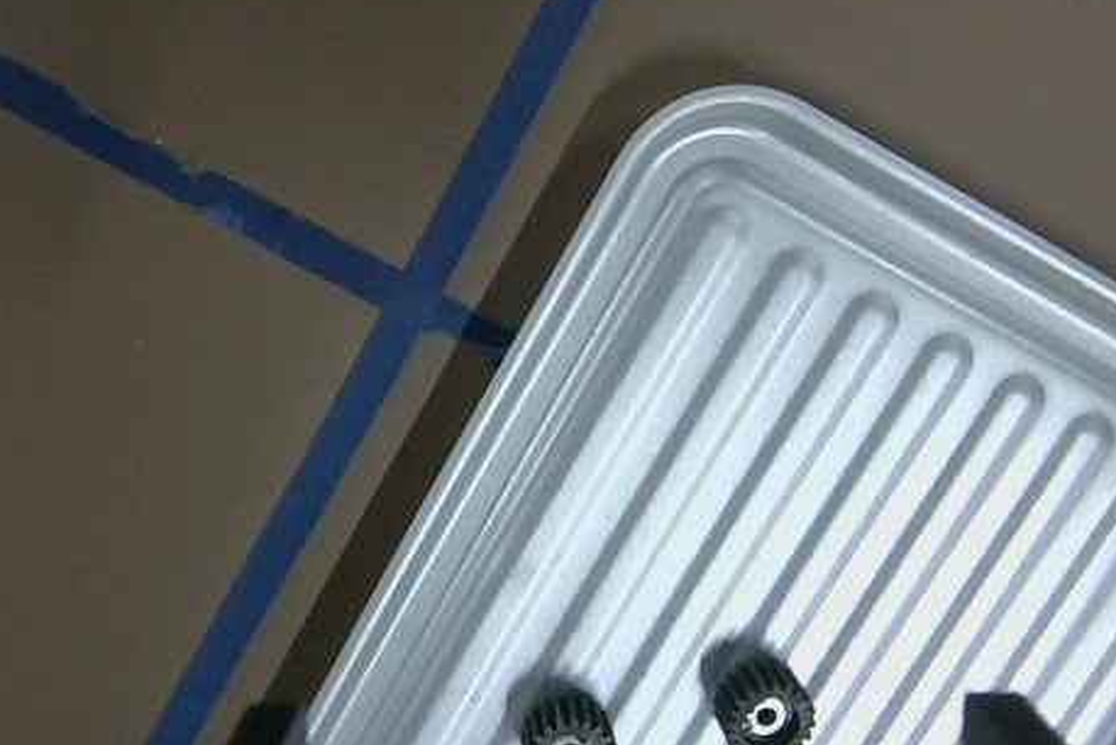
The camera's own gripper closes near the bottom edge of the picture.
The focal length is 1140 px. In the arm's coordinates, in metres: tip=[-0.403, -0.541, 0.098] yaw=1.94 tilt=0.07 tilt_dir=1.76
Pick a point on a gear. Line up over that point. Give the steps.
Gear: pixel (570, 741)
Where the gripper would land: (567, 520)
Offset right in the image ≈ -0.001 m
Offset up in the image ≈ -0.050 m
Image right, in the arm's axes = (cos(yaw), sin(yaw)) = (cos(1.94), sin(1.94)) = (-0.361, 0.933)
Image up, in the arm's axes = (-sin(yaw), cos(yaw)) = (-0.933, -0.361)
Move = offset right × image right + offset up × image up = -0.001 × (-0.361, 0.933) + (-0.050) × (-0.933, -0.361) = (0.047, 0.017) m
Target = tip + move = (-0.403, -0.541) + (0.047, 0.017) = (-0.356, -0.524) m
Distance to move = √(0.047² + 0.017²) = 0.050 m
Lined up already (within 0.02 m)? 0.050 ≥ 0.02, so no
